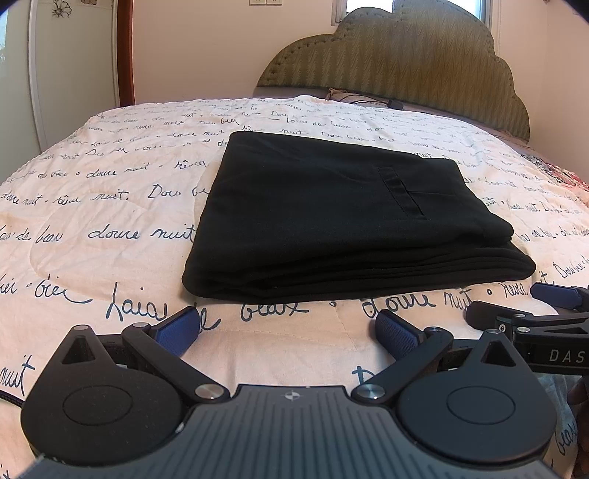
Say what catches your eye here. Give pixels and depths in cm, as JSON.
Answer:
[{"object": "pillow", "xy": [353, 97], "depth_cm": 118.2}, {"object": "black pants", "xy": [331, 217], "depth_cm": 16.8}, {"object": "cream quilt", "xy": [110, 206], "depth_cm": 20.4}, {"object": "green padded headboard", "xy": [405, 63], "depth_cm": 122.8}]

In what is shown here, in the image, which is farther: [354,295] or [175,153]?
[175,153]

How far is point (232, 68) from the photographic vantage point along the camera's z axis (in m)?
1.241

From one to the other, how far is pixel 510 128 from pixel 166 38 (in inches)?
98.26

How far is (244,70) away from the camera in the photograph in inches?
49.33

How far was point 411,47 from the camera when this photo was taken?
116.2 cm

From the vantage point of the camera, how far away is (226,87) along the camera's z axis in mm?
1306

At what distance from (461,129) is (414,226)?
0.742 m

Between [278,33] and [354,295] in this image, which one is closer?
[354,295]

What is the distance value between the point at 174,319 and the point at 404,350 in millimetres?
96

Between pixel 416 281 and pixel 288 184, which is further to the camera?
pixel 288 184

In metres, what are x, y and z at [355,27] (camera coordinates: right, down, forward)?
(0.350, -1.201, 1.095)

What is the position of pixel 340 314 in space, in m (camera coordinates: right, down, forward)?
(0.026, 0.034, 0.137)

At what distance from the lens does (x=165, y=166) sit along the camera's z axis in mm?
272

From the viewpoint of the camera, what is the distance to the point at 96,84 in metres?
0.917

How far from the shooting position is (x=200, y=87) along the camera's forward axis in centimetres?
129.3

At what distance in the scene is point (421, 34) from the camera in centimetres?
110.3

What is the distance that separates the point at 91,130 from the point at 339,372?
1.931 feet
